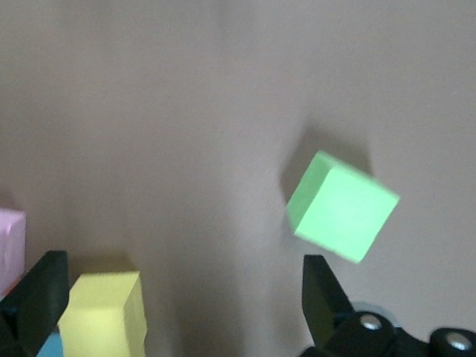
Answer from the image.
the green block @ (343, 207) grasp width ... 7.5 centimetres
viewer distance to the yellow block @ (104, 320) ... 33.0 centimetres
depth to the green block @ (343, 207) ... 30.7 centimetres
